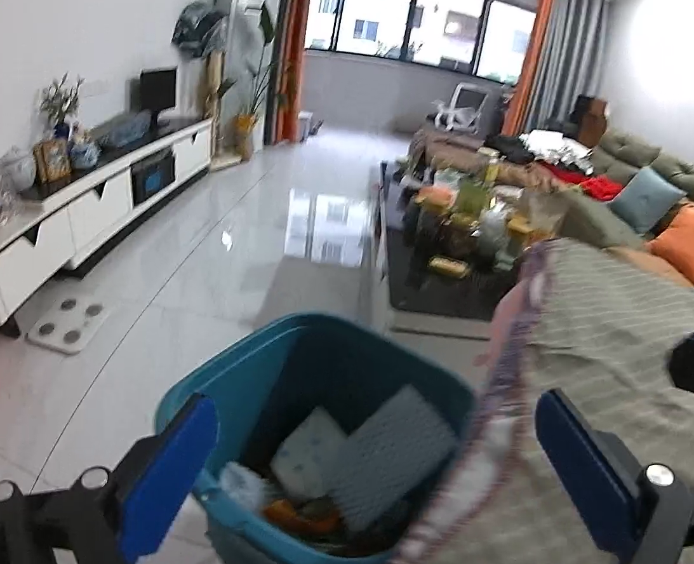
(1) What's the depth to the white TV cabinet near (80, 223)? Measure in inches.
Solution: Maybe 49.8 inches.
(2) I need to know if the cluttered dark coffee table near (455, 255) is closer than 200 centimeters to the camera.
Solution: yes
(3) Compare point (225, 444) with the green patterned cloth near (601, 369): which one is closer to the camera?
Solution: It looks like the green patterned cloth near (601, 369) is nearer.
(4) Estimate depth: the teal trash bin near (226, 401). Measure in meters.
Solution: The camera is 0.279 meters from the teal trash bin near (226, 401).
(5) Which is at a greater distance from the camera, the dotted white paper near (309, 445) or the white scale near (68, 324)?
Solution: Looks like the white scale.
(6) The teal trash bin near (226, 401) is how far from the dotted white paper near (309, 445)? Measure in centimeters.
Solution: 10.0 centimeters
